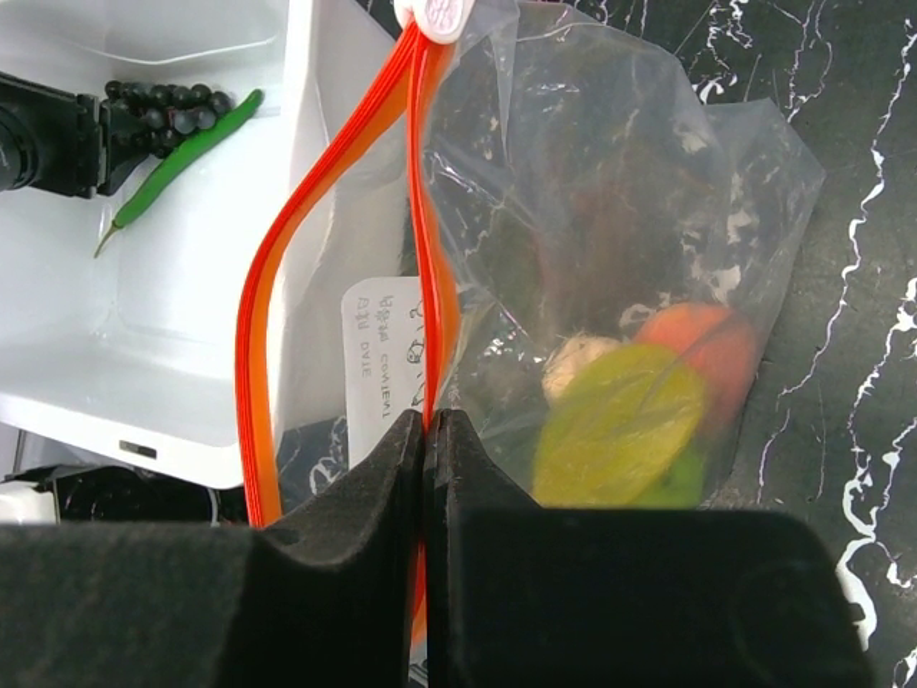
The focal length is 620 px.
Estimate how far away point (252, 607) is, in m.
0.04
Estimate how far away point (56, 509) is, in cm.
41.5
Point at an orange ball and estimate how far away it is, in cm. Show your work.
Position in the image: (699, 330)
Edges: (669, 307), (747, 389)
Size in pixels = √((747 − 669)² + (389 − 307)²) = 113 px
Real size ≈ 6.2 cm
Distance = focal length × real size / size in pixels = 620 × 6.2 / 113 = 34.0 cm
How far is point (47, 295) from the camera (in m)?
0.58
